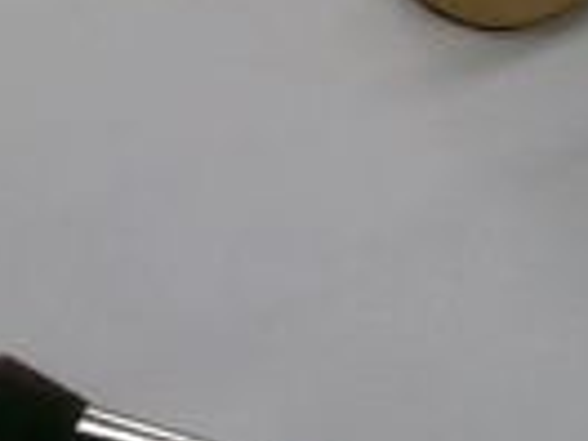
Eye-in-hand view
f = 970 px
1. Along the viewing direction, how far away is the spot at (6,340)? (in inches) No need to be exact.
The camera is 10 in from the spot at (6,340).
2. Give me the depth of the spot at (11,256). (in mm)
Depth: 267 mm.
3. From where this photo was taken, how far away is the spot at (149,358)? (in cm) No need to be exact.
Roughly 24 cm.
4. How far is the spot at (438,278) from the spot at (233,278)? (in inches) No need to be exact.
2 in
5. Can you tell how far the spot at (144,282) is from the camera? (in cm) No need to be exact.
I'd estimate 26 cm.
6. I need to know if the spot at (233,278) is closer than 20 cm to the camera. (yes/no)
no
